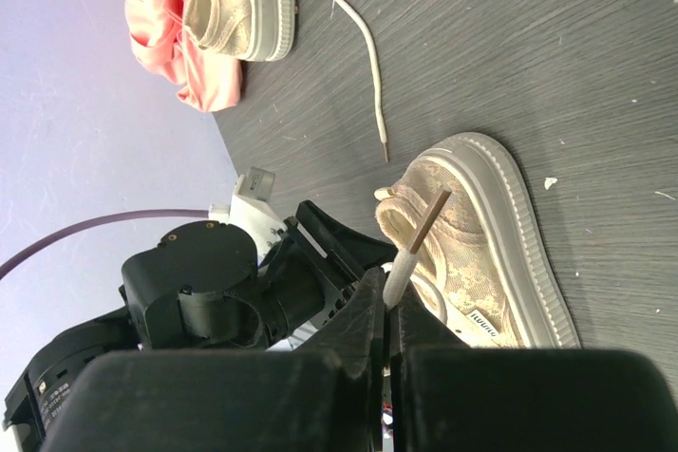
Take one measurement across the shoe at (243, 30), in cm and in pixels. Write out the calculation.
Real span ≈ 9.5 cm
Opposite edges: (185, 30), (293, 30)
Span in the image = 293 − 185 = 108 px
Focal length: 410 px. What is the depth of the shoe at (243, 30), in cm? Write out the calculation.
Depth = focal length × real span / span in the image = 410 × 9.5 / 108 = 36.1 cm
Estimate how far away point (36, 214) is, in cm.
60.6
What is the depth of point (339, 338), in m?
0.09
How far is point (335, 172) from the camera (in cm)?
45.3
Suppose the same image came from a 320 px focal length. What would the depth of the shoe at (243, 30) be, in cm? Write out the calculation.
Depth = focal length × real span / span in the image = 320 × 9.5 / 108 = 28.1 cm
